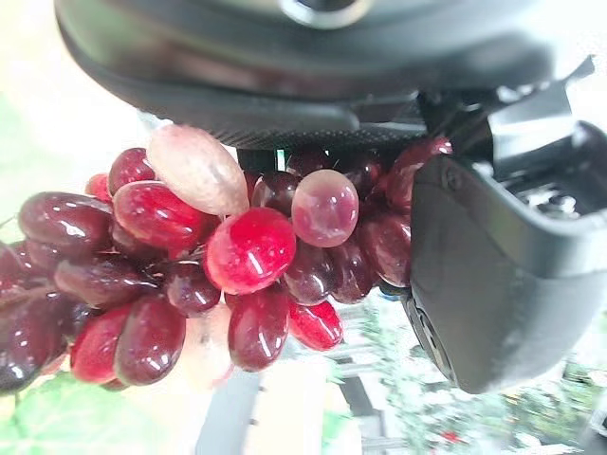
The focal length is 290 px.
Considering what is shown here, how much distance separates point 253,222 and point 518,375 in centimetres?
7.0

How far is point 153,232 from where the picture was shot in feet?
0.260

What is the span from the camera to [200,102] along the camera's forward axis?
5.3 centimetres

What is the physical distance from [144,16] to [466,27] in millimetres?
44

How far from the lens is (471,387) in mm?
72

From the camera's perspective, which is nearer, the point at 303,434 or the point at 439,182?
the point at 439,182

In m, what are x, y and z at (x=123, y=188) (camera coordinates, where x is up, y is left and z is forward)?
(0.014, 0.054, 0.080)

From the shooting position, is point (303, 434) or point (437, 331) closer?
point (437, 331)

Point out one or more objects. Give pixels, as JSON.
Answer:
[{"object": "red grapes", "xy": [218, 256]}]

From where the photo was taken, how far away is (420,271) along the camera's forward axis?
0.076m

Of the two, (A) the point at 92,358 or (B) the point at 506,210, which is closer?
(B) the point at 506,210

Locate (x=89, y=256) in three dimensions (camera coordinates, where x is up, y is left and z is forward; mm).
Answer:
(-6, 71, 89)

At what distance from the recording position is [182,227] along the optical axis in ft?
0.266

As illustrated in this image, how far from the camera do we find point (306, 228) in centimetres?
7.7

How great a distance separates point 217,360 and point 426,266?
7.4 centimetres

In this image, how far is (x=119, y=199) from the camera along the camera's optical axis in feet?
0.260

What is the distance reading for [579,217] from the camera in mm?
46
